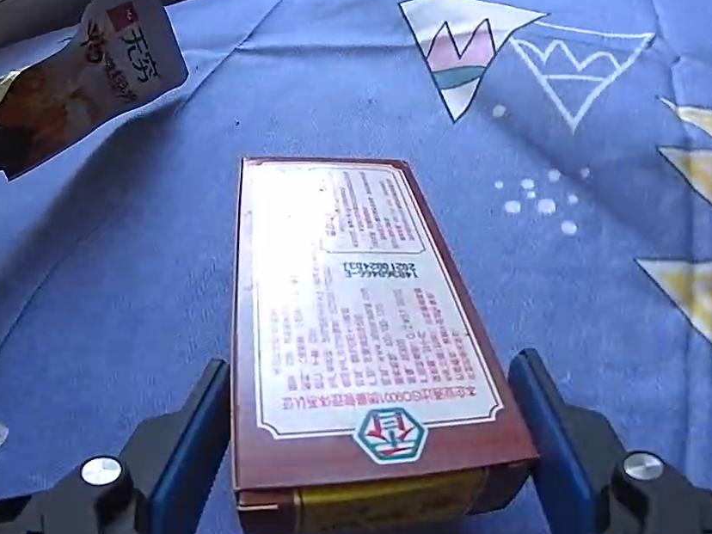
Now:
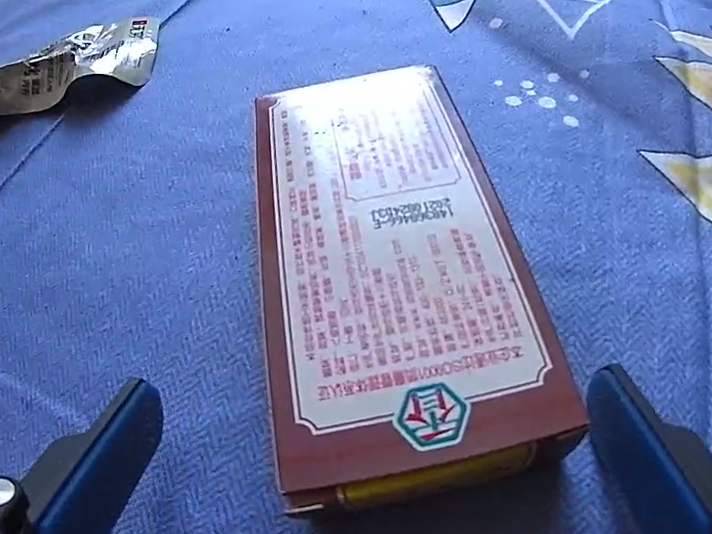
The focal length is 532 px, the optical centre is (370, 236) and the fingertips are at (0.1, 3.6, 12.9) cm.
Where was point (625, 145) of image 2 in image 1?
[621, 254]
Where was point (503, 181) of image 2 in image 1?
[496, 305]
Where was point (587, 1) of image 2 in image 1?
[592, 80]
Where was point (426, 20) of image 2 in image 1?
[431, 108]
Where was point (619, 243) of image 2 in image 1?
[605, 368]
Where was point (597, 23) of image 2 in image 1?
[600, 109]
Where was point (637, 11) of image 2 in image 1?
[644, 87]
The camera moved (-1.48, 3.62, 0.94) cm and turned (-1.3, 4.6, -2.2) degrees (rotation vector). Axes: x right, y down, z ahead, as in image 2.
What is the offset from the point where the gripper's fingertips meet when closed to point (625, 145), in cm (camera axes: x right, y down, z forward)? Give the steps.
Match in image 1: (621, 254)
Lens distortion: too large to triangulate
Depth by eye ≈ 16.1 cm
Right of the camera ≈ 8.5 cm
Down from the camera ≈ -3.0 cm
From the fingertips = (right, down, depth) - fingertips = (8.5, -3.0, 16.1) - (0.1, 3.6, 12.9) = (8.4, -6.6, 3.2) cm
Would the fingertips close on that exact spot? no
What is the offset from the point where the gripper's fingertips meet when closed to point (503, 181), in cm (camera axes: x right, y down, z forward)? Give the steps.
Match in image 1: (496, 305)
Lens distortion: small
With the camera's turn undone = (496, 305) rotated by (1.3, -4.6, 2.2) degrees = (449, 296)
Disparity in y = 296 - 181 = 115 px
Pixels from centre = 296 - 236 = 60 px
Depth = (focal length × move down - pixels from centre × move ahead) / disparity = (532 × 3.62 - 60 × 0.94) / 115 = (1925.84 - 56.4) / 115 = 1869.44 / 115 = 16.3 cm
Right of the camera = (x - centre x) × depth / focal length = (503 - 370) × 16.3 / 532 = 4.1 cm
Down from the camera = (y - centre y) × depth / focal length = (181 - 236) × 16.3 / 532 = -1.7 cm
From the fingertips = (right, down, depth) - fingertips = (4.1, -1.7, 16.3) - (0.1, 3.6, 12.9) = (4.0, -5.3, 3.4) cm
Would the fingertips close on that exact spot? no
